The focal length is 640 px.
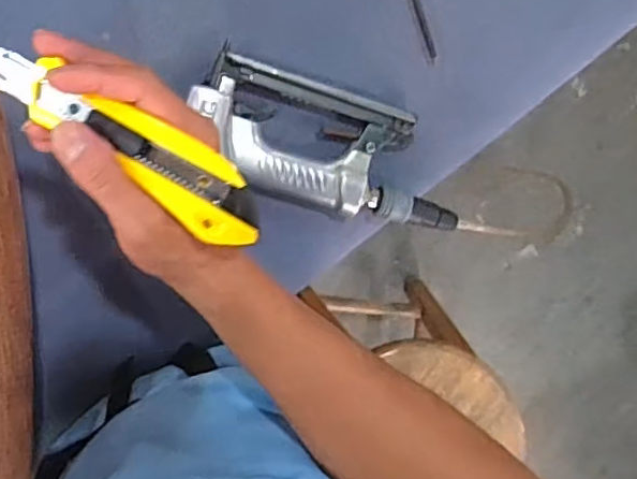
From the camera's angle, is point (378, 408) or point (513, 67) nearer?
point (378, 408)

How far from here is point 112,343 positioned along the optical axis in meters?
0.573

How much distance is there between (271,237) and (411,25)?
0.746 feet

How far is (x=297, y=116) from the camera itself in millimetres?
562

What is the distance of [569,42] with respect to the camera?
2.004ft

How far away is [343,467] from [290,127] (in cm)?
28.4

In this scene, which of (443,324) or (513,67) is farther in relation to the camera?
(443,324)

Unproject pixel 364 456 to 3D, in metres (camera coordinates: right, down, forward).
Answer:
(0.019, 0.111, 0.381)

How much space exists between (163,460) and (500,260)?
113.3cm

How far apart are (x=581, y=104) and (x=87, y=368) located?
3.981 ft

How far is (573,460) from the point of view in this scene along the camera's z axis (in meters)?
1.460

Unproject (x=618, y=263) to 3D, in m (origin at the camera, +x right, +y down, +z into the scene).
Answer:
(0.590, 0.028, 1.486)

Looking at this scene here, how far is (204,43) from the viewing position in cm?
54.4

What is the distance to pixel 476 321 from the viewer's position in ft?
4.761

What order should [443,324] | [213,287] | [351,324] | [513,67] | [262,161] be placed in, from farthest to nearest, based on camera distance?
[351,324]
[443,324]
[513,67]
[262,161]
[213,287]

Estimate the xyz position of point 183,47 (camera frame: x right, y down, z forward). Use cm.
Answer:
(-11.9, -17.0, 53.8)

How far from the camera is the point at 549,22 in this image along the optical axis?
1.990 feet

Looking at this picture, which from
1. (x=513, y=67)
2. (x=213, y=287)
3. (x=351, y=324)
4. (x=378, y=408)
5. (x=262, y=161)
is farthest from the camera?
(x=351, y=324)

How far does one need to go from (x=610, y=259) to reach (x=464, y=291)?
12.12 inches

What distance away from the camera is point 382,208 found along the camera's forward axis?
0.572 meters

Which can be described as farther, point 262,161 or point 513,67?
point 513,67

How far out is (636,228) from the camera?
1476 millimetres

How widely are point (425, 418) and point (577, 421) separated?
1.204m
